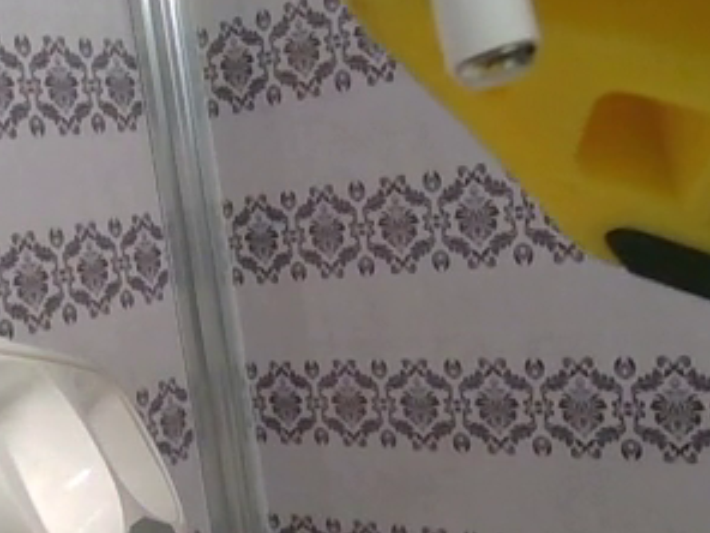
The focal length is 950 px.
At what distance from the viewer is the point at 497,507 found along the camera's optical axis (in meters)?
0.687

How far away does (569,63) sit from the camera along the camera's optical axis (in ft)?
0.246

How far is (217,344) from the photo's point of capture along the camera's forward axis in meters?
0.771

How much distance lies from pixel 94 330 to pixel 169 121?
0.589 feet

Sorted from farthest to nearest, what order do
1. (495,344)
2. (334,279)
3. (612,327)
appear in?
(334,279) > (495,344) > (612,327)

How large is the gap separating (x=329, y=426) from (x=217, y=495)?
12.4 cm

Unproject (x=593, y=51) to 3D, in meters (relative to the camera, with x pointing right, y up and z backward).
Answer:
(0.017, 0.015, -0.073)

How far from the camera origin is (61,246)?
667mm

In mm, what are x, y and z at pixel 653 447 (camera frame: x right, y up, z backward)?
(191, -118, -626)

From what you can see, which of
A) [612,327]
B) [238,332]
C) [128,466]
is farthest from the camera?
[238,332]

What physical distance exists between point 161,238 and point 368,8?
70.0 cm

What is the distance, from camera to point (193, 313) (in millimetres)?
769

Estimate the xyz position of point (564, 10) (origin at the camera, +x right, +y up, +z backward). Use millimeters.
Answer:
(15, 18, -72)

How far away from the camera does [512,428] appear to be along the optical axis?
0.673 m

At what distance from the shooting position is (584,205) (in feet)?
0.285

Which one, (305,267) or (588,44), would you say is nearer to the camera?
(588,44)

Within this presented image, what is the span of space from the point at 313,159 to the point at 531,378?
226 mm

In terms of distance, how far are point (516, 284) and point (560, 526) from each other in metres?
0.173

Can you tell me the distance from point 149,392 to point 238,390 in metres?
0.080

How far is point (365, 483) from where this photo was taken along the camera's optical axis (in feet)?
2.429

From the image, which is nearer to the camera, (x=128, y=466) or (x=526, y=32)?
(x=526, y=32)

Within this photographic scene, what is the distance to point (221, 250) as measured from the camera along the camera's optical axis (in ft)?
2.520
